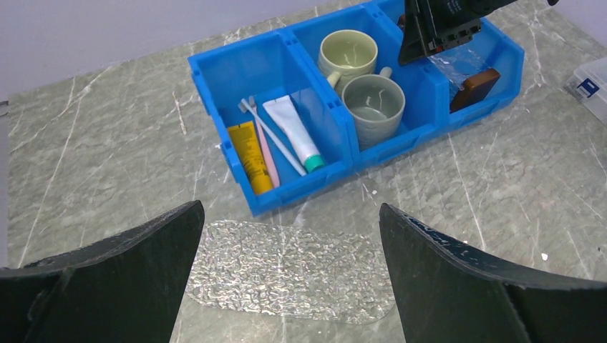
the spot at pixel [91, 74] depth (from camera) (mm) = 590
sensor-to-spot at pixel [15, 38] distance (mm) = 508
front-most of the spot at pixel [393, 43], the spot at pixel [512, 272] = spot at pixel [512, 272]
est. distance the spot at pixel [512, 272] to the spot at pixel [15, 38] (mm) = 727
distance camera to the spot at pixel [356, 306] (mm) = 393
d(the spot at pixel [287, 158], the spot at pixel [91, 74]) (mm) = 437
